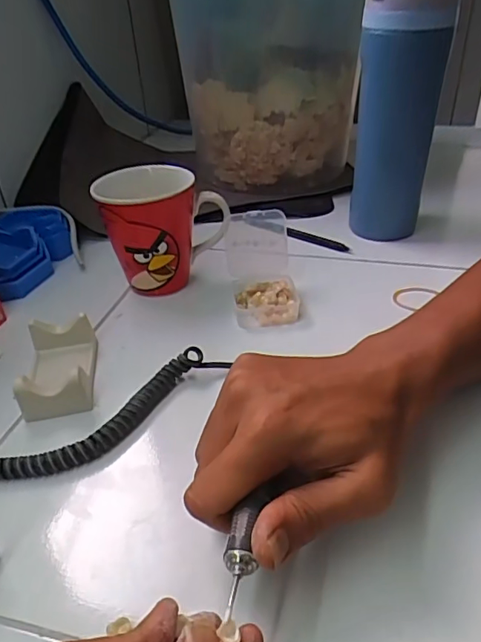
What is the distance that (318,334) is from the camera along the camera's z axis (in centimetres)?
42.7

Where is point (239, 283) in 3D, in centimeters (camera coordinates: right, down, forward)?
(-0.1, -3.2, 46.8)

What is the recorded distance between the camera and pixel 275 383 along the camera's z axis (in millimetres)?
259

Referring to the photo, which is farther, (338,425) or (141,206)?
(141,206)

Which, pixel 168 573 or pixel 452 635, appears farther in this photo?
pixel 168 573

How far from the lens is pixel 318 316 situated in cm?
44.0

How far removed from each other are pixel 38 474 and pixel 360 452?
0.20 metres

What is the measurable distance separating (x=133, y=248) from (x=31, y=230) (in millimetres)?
137

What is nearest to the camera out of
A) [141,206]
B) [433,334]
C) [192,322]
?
[433,334]

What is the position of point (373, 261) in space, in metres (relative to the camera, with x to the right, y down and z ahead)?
(0.132, -0.057, 0.520)

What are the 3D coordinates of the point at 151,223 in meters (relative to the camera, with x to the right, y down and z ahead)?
(-0.072, -0.078, 0.432)

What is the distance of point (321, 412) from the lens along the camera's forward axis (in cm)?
24.5

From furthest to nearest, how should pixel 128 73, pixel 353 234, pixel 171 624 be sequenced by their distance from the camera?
1. pixel 128 73
2. pixel 353 234
3. pixel 171 624

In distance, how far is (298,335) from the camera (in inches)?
16.81

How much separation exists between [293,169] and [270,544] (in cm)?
53.5

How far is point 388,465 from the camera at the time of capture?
23.7cm

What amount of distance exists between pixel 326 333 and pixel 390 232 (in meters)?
0.19

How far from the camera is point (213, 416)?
288 millimetres

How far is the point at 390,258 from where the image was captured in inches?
20.50

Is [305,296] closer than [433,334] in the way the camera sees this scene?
No

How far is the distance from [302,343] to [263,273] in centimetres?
9.0

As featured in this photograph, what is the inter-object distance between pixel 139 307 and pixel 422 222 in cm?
33.0

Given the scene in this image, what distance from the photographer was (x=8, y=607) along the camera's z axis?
24.4 cm
